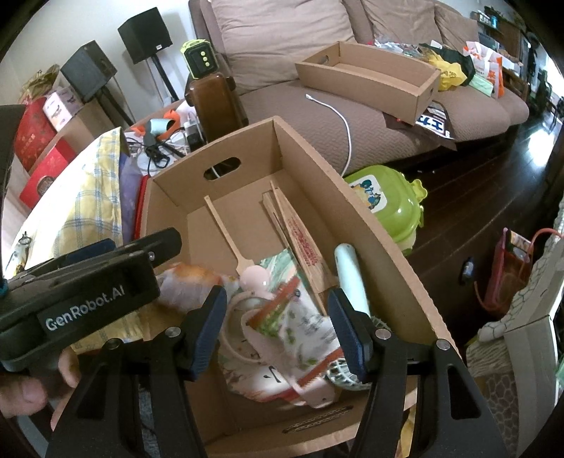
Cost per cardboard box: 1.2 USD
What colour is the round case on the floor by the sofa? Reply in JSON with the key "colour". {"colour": "green"}
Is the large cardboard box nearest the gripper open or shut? open
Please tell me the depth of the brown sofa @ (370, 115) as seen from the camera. 427 mm
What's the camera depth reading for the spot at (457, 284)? 537 mm
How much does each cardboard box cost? 1.2 USD
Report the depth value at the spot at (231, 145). 323 mm
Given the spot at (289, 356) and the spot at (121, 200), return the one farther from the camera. the spot at (121, 200)
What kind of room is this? a living room
